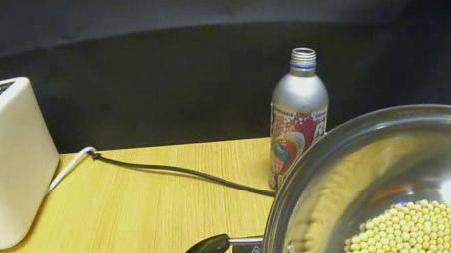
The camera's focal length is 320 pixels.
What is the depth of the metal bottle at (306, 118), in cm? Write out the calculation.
Real size ~ 5.5 cm
Opposite edges: (271, 116), (326, 120)
Size in the image = sqrt((326 - 271)**2 + (120 - 116)**2) = 55 px
Distance from the camera = focal length * real size / size in the image = 320 * 5.5 / 55 = 32.0 cm
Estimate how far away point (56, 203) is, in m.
0.332
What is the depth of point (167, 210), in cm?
33.3
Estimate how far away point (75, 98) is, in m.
0.486
